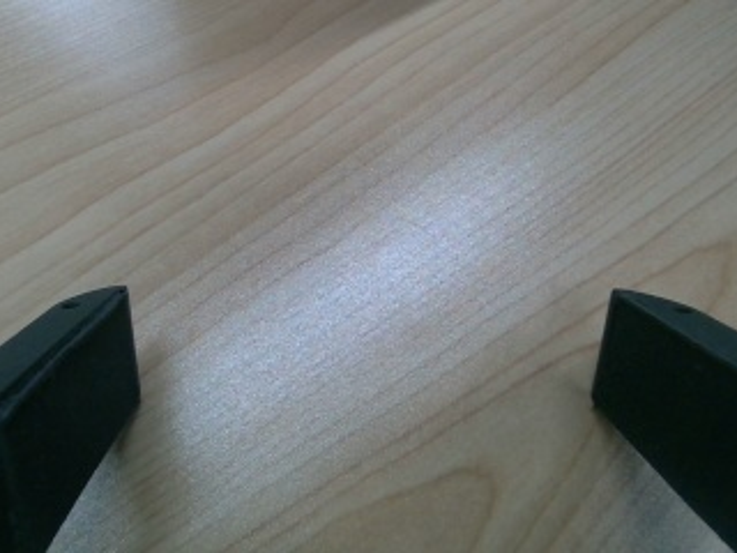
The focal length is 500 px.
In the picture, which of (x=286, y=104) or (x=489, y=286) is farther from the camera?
(x=286, y=104)

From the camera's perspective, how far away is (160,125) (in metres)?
0.128

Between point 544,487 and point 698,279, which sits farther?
point 698,279

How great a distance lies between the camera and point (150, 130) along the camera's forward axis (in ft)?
0.419

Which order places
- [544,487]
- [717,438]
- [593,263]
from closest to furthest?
1. [717,438]
2. [544,487]
3. [593,263]

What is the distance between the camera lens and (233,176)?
4.82 inches

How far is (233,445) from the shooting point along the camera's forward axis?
9.4cm

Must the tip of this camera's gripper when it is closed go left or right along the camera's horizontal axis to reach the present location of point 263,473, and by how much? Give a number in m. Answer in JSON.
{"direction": "left", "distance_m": 0.019}

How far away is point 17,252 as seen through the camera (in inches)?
4.28

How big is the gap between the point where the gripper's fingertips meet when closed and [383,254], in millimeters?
13

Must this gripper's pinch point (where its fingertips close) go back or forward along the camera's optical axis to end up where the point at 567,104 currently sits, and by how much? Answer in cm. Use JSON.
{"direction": "forward", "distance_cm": 2.7}

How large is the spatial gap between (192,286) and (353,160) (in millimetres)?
51

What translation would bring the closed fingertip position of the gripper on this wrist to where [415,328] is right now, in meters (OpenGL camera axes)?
(0.011, -0.003, 0.006)

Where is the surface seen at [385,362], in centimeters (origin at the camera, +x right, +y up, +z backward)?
(0.3, -1.8, -10.4)

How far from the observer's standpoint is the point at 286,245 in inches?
4.51

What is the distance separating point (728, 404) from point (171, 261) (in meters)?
0.102

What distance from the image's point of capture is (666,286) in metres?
0.117

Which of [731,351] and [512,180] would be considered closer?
[731,351]

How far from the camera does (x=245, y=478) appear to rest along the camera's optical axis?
91mm

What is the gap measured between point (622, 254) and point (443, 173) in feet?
0.148

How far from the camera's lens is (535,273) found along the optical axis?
4.56 inches

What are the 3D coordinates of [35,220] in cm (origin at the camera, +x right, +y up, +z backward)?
(-8.0, 1.4, -11.3)

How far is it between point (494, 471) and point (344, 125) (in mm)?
90

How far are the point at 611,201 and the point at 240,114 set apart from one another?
0.318 feet

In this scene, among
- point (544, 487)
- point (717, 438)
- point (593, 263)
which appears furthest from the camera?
point (593, 263)

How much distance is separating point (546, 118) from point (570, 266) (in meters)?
0.045

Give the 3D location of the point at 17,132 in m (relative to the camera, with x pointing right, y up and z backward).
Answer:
(-0.094, 0.038, -0.124)
